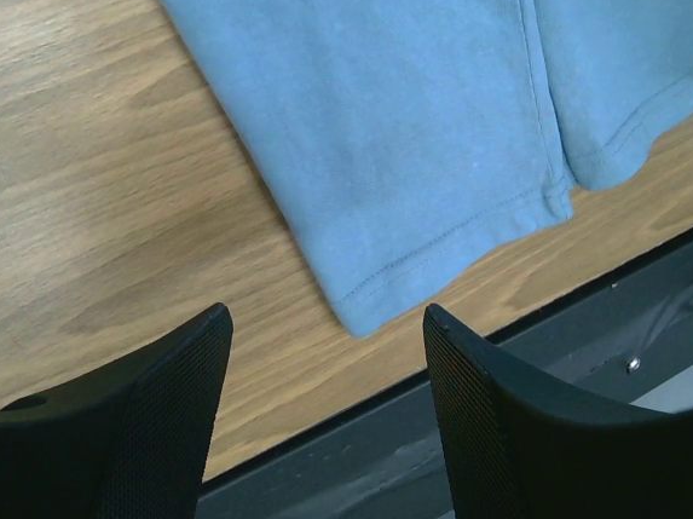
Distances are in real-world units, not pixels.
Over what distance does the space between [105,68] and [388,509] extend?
29.8 cm

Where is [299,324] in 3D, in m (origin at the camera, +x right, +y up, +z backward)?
(-0.022, -0.031, -0.224)

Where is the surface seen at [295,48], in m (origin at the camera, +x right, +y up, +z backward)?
(-0.019, 0.077, -0.171)

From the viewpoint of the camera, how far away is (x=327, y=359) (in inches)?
9.43

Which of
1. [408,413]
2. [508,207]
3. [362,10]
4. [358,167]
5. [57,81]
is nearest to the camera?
[57,81]

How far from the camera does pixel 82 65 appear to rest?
5.91 inches

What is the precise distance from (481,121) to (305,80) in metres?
0.082

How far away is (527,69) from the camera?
0.207 metres

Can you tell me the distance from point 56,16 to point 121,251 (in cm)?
8.1

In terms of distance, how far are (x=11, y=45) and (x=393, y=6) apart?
12.9 cm

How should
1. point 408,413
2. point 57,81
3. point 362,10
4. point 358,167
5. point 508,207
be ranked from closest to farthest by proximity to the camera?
1. point 57,81
2. point 362,10
3. point 358,167
4. point 508,207
5. point 408,413

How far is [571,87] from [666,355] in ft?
0.820

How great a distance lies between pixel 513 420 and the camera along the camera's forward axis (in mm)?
70

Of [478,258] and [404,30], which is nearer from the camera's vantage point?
[404,30]

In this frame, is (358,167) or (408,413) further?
(408,413)

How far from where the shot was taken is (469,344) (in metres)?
0.106

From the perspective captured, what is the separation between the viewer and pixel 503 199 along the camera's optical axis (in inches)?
9.05

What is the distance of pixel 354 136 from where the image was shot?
0.627ft

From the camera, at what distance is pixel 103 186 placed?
167mm

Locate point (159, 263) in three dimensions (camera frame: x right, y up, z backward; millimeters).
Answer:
(-74, -1, -187)

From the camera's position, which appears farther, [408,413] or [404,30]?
[408,413]

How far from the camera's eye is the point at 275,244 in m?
0.202

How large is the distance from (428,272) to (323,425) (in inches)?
4.16
